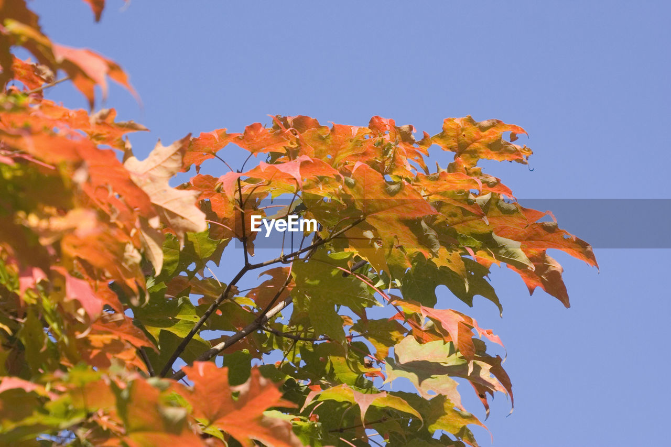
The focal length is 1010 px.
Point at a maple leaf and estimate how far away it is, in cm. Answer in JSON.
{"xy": [165, 194], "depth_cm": 96.9}
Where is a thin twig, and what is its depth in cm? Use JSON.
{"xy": [238, 336], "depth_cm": 119.5}
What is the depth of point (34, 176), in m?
0.855
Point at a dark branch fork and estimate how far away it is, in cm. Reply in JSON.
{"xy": [230, 286], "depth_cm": 118.1}
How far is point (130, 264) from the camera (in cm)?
93.9
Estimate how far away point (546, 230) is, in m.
1.268
